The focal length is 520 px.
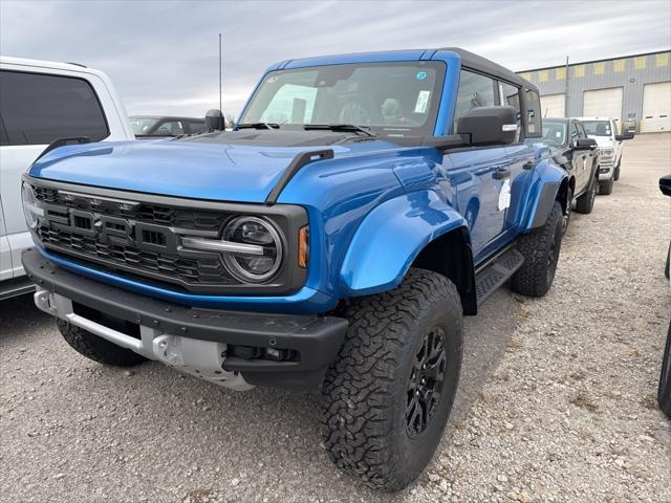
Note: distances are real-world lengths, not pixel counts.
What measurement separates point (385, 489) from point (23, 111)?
12.4 feet

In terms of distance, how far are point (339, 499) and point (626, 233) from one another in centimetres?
680

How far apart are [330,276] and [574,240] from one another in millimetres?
6220

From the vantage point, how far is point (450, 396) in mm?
2482

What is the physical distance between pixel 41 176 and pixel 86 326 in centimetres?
73

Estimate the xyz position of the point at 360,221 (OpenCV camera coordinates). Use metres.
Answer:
(0.09, -0.11, 1.92)

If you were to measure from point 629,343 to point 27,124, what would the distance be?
4.75m

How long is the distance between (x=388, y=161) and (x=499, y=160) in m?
1.58

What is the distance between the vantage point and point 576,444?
2539 millimetres

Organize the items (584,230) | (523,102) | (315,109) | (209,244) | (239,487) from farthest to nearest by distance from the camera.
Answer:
(584,230) > (523,102) > (315,109) > (239,487) > (209,244)

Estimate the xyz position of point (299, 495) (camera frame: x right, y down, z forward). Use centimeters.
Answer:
(-15, 104, 221)

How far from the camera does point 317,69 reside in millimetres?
3377

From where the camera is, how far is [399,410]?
1993 millimetres

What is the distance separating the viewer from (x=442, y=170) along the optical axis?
2584 mm

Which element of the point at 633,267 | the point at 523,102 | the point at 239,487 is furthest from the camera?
the point at 633,267

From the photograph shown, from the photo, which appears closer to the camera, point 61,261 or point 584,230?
point 61,261

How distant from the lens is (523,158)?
411 centimetres

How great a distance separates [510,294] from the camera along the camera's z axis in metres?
4.78

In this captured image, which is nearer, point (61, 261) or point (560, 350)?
point (61, 261)

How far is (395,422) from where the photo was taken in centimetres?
199

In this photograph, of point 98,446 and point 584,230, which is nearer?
point 98,446

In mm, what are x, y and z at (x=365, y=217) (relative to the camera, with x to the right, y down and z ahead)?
(112, -128, 1938)

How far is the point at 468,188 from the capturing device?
292 cm
